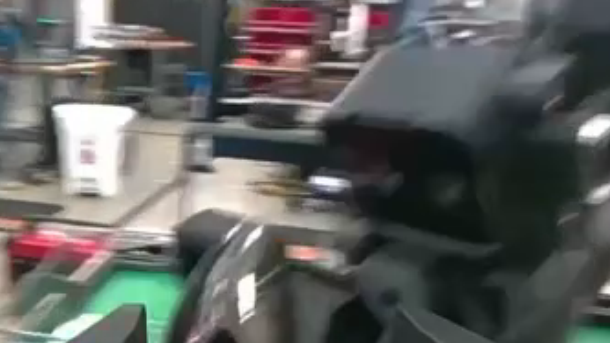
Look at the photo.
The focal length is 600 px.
- The point at <70, 281> closer than 1.1 m to the lens? Yes or no?
- yes
- Guess how far the point at <228, 8> is from the lens. In meters, please.
- 1.21 m
- Looking at this photo, what's the depth of the point at <83, 33>? In meters, please.
- 5.46 m
- Is the distance from the camera to the point at <167, 61> smaller than the distance from the camera to the point at <425, 316>? Yes or no?
- no
- Roughly how far is the point at <228, 8> from the point at <70, 281> in the actual scene? In meters, please.
- 0.71 m
- Determine whether the point at <43, 200> or the point at <559, 272> is closer to the camera.
- the point at <559, 272>
- Can you measure the point at <167, 61> to the point at <43, 200>? In meters, please.
- 2.51 m
- How far is it from the point at <425, 316> over to the point at <83, 33>? In meters, please.
- 5.91 m
